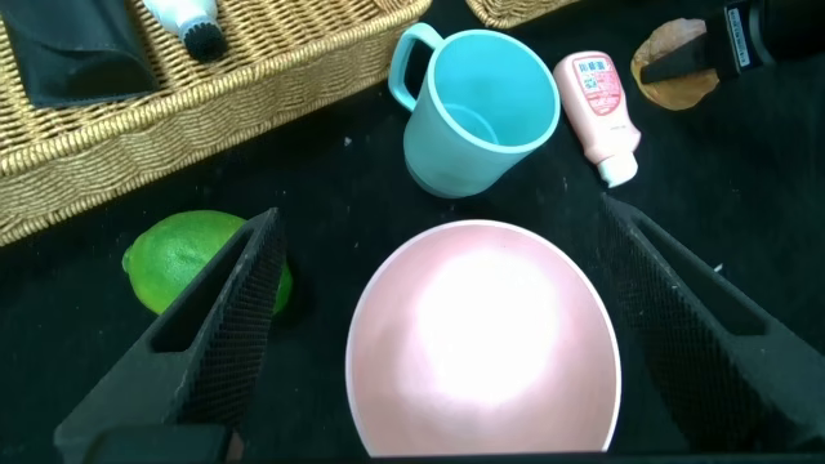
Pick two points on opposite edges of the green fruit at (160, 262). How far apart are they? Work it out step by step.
True size ≈ 5.2 cm
Endpoints: (135, 291), (208, 211)
Apparent size = √((208 - 135)² + (291 - 211)²) = 108 px
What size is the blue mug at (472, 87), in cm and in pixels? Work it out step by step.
True size ≈ 9.1 cm
Endpoints: (460, 32), (494, 182)
Apparent size = √((494 - 460)² + (182 - 32)²) = 154 px
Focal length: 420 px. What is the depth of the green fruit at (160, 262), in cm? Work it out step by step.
Distance from the camera = focal length × true size / apparent size = 420 × 5.2 / 108 = 20.2 cm
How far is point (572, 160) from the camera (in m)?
0.351
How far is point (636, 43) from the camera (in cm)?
40.9
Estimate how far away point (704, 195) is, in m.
0.372
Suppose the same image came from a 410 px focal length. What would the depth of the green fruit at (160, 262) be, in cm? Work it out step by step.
Distance from the camera = focal length × true size / apparent size = 410 × 5.2 / 108 = 19.7 cm
